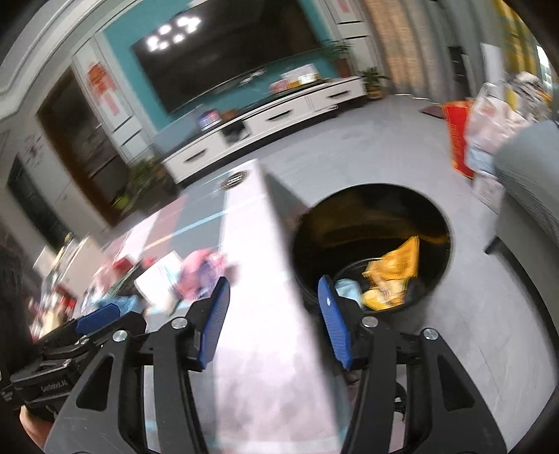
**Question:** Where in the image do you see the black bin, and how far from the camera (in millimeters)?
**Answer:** (436, 213), 222 mm

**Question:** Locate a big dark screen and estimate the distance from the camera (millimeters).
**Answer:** (227, 56), 1480 mm

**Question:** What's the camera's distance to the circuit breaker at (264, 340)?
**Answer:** I can't tell, because I don't see any circuit breaker.

